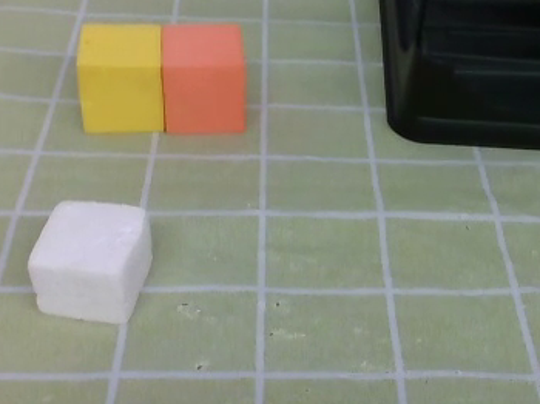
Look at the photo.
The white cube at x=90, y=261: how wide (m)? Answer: 0.043 metres
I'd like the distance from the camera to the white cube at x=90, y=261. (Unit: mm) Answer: 331 millimetres
